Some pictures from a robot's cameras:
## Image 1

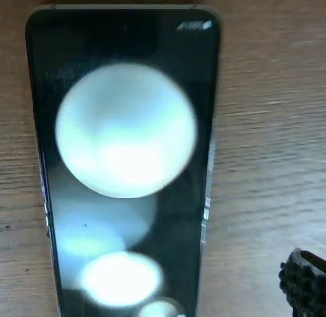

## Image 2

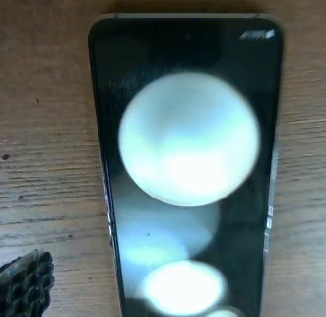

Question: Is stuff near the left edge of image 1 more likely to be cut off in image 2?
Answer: no

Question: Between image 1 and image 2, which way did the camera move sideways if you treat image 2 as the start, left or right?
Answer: right

